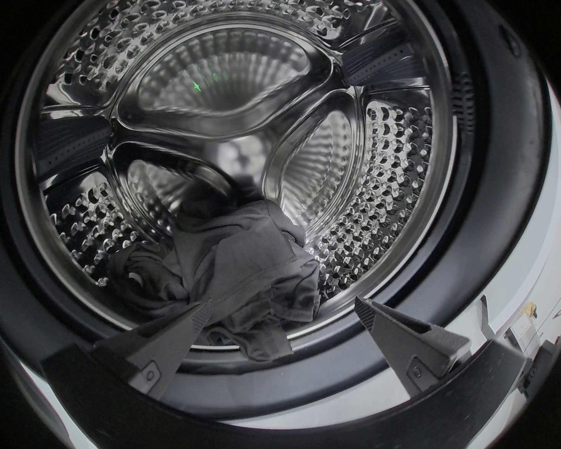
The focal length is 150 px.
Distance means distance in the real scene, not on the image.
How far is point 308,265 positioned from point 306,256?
1.2 cm

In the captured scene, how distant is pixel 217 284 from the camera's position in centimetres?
13.7

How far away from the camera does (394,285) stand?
12.3cm

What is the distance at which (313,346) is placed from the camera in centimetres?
12.6

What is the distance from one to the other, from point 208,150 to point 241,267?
0.177 m

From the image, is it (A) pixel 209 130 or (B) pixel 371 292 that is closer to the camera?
(B) pixel 371 292

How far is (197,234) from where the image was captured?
147mm

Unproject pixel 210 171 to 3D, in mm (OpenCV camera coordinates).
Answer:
(-109, -83, 218)

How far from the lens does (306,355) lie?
0.121m

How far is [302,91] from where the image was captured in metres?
0.192

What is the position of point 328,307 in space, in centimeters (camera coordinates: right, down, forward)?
(5.7, 9.7, 15.7)

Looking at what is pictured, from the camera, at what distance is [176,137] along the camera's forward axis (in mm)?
184

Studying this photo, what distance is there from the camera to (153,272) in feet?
0.430

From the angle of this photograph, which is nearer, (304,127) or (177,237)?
(177,237)

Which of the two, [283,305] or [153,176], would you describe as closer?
[283,305]

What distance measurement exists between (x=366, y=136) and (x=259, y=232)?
262 mm

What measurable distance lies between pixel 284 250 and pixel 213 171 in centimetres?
16.4

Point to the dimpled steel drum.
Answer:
(234,77)
